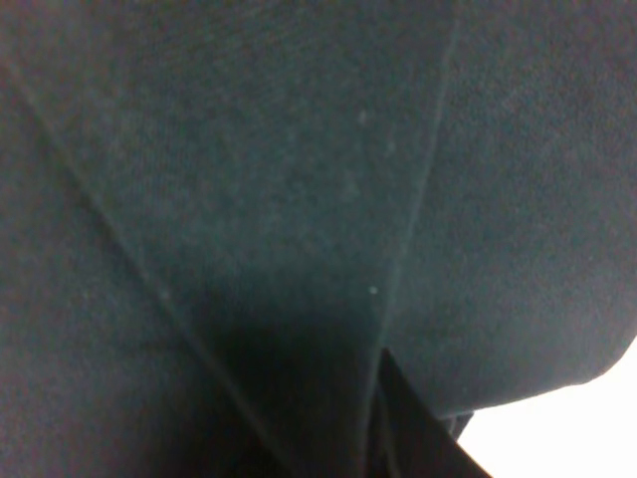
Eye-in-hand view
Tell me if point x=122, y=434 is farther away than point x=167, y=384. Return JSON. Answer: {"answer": false}
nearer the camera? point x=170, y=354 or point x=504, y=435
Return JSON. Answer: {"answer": "point x=170, y=354"}
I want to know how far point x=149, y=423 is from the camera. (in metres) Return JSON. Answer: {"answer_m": 0.107}
